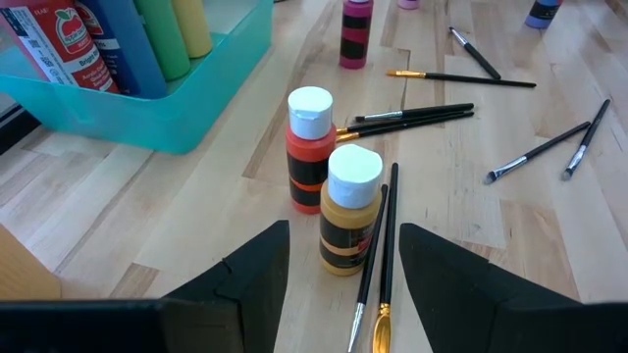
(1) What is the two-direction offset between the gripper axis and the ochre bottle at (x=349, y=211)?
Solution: right: 8 mm, down: 21 mm
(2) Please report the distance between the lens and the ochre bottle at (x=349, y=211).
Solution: ~174 mm
